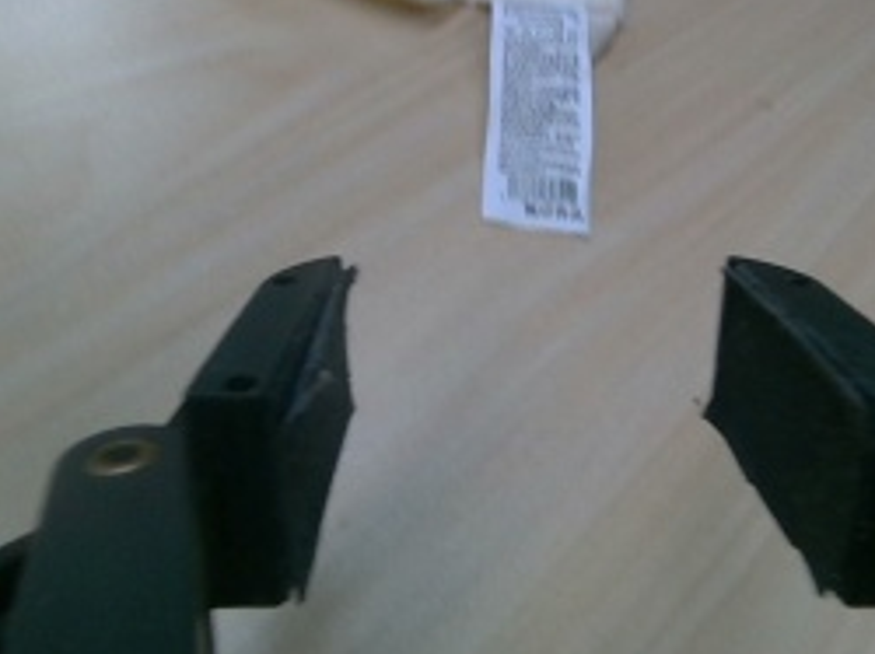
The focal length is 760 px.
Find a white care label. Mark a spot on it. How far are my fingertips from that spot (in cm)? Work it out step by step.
Where the fingertips would meet: pixel (523, 316), depth ≈ 11.4 cm
White care label: pixel (537, 134), depth ≈ 20.5 cm
Forward = object depth - fingertip depth = 20.5 - 11.4 = 9.1 cm
Right of the fingertips ≈ 1.2 cm
Down from the fingertips ≈ -4.3 cm
Distance = √(forward² + right² + down²) = √(9.1² + 1.2² + (-4.3)²) = 10.1 cm
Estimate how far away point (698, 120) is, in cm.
23.2
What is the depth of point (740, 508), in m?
0.158
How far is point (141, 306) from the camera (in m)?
0.157
